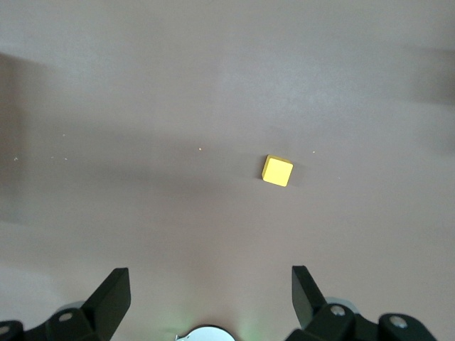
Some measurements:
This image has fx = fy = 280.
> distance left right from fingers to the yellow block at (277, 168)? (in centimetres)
11.3 centimetres to the right
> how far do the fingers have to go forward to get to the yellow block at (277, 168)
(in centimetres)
40.1 centimetres
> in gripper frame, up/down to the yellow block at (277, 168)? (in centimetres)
1.9 centimetres up
